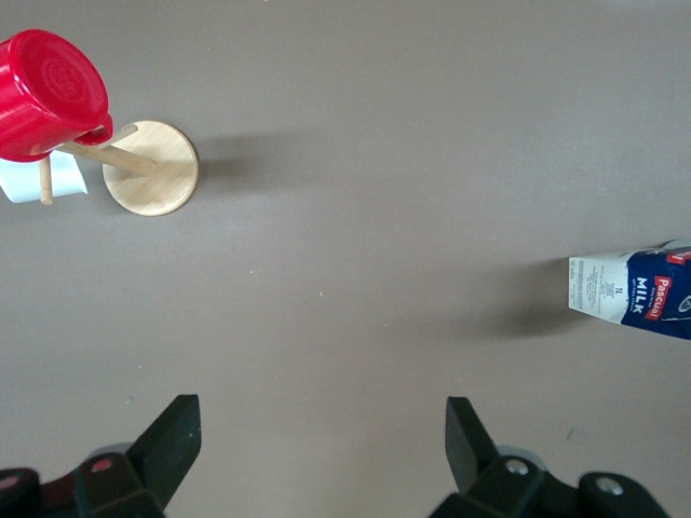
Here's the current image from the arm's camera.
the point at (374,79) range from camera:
0.55 m
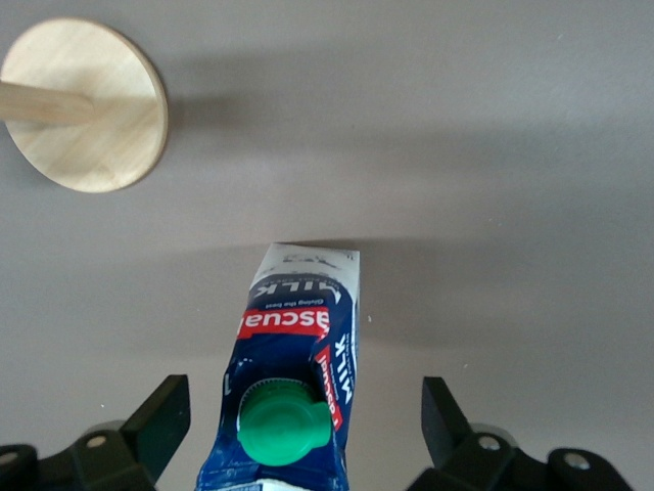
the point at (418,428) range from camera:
0.38 m
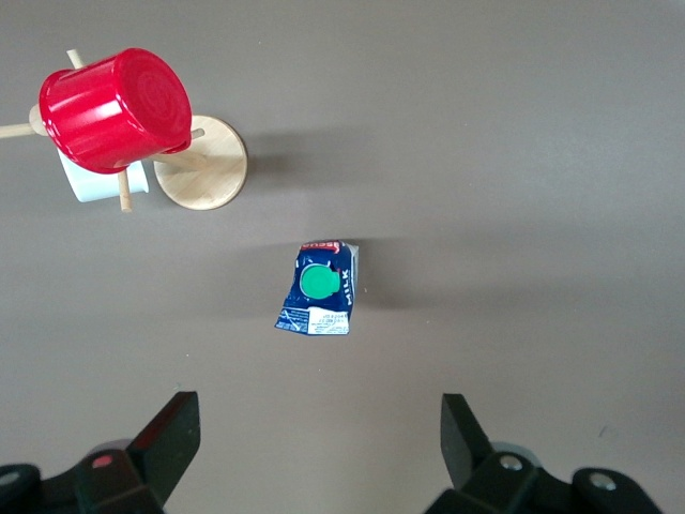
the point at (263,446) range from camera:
0.62 m
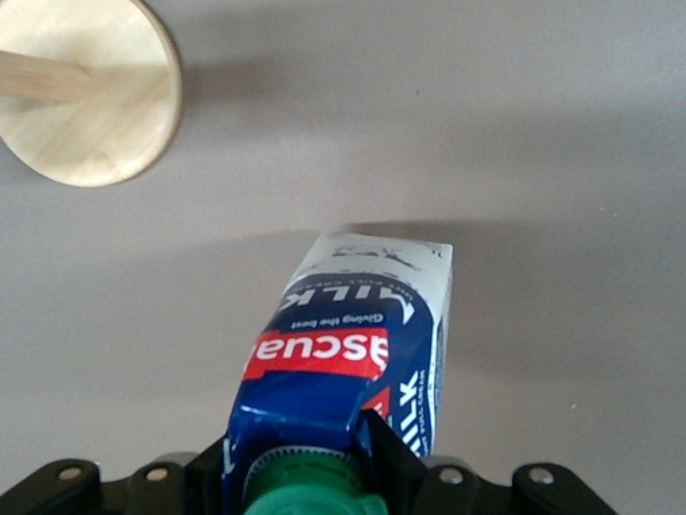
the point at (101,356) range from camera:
0.37 m
